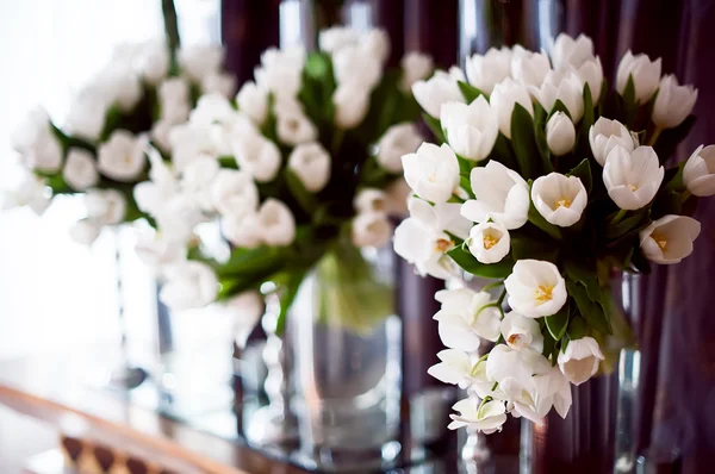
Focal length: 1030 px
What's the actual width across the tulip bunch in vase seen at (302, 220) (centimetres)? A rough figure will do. 31 cm
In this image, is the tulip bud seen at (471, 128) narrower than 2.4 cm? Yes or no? no
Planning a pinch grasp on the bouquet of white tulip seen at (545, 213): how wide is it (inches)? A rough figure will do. 10 in
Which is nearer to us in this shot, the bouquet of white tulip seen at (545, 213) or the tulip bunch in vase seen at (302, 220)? the bouquet of white tulip
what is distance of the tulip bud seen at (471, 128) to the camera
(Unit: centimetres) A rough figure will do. 92 cm
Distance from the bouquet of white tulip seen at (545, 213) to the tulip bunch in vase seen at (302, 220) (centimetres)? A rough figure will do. 48 cm
